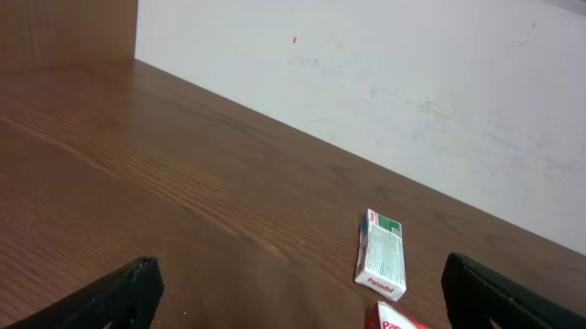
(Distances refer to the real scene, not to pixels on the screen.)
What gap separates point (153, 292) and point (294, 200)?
0.34 meters

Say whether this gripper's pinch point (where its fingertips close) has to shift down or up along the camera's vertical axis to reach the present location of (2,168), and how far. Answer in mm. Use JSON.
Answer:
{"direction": "up", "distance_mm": 30}

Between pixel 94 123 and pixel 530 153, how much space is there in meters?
0.72

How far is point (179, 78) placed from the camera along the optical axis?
0.67 metres

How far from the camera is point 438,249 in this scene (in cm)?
43.6

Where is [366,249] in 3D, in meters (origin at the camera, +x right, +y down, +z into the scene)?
(0.082, 0.097, 0.339)

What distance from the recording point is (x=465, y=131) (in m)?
0.55

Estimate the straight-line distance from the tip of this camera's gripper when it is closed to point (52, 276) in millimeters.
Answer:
243

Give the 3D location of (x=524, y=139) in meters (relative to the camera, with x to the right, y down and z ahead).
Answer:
(0.409, -0.046, 0.525)

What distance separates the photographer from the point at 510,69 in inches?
19.24

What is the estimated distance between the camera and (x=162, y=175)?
1.245 feet

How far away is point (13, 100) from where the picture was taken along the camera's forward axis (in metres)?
0.41

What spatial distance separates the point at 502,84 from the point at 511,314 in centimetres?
55.7

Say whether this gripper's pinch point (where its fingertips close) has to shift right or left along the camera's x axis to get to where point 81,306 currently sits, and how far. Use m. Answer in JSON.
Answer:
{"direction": "left", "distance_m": 0.045}

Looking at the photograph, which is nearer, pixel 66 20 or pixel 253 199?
pixel 253 199

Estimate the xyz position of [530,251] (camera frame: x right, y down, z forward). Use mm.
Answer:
(418, 154, 522)

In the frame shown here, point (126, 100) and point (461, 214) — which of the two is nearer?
point (126, 100)

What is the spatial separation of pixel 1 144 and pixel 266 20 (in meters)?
0.45

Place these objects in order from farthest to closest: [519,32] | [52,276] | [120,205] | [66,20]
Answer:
[66,20] → [519,32] → [120,205] → [52,276]

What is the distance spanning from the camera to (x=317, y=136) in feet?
2.09

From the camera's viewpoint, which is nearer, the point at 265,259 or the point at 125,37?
the point at 265,259

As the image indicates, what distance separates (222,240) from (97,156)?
20.0 centimetres

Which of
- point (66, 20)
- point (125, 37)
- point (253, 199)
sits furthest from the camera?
point (125, 37)

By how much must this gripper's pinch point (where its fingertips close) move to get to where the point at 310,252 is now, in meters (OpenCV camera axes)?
(0.019, 0.069, 0.252)

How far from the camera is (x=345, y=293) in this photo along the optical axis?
313mm

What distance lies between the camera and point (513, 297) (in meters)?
0.07

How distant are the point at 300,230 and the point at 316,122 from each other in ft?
1.00
